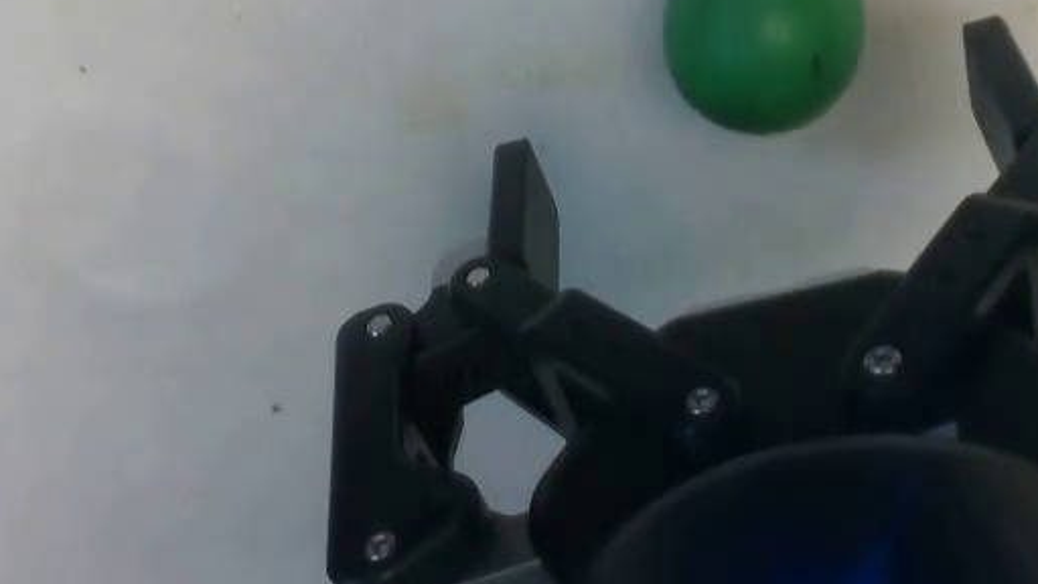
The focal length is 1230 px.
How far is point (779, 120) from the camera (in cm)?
25.9
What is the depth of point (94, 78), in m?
0.315
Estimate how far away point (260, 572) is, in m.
0.417
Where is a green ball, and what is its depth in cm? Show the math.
Location: (763, 31)
Edge pixels: (663, 27), (864, 27)
Apparent size = 864 - 663 = 201 px
True size ≈ 4.1 cm
Distance from the camera = focal length · true size / apparent size = 1230 · 4.1 / 201 = 25.1 cm
